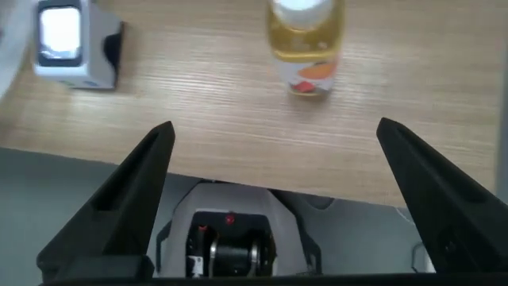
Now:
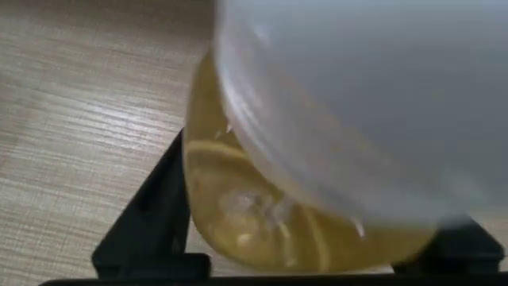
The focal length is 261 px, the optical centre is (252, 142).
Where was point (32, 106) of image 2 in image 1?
[158, 41]
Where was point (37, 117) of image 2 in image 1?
[162, 46]
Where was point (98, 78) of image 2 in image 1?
[185, 19]
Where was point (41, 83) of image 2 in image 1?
[159, 28]
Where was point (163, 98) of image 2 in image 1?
[221, 23]
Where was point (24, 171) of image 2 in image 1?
[162, 73]
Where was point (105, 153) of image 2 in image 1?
[197, 58]
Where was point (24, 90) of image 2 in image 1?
[152, 34]
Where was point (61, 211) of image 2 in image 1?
[183, 89]
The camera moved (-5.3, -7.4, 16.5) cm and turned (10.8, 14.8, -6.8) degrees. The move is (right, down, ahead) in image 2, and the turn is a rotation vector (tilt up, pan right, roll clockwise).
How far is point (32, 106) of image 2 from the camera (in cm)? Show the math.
Same point in image 1: (158, 41)
Lens distortion: small
Without the rotation = (158, 41) rotated by (-10.8, -14.8, 6.8) degrees = (92, 70)
Disparity in x = 92 - 32 = 60 px
Pixels from centre = 92 - 252 = -160 px
Depth = (focal length · move right - pixels from centre · move ahead) / disparity = (261 · (-5.3) - (-160) · 16.5) / 60 = (-1383.3 - (-2640)) / 60 = 1256.7 / 60 = 20.9 cm
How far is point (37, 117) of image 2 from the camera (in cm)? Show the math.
Same point in image 1: (162, 46)
Lens distortion: small
Without the rotation = (162, 46) rotated by (-10.8, -14.8, 6.8) degrees = (96, 76)
Disparity in x = 96 - 37 = 59 px
Pixels from centre = 96 - 252 = -156 px
Depth = (focal length · move right - pixels from centre · move ahead) / disparity = (261 · (-5.3) - (-156) · 16.5) / 59 = (-1383.3 - (-2574)) / 59 = 1190.7 / 59 = 20.2 cm
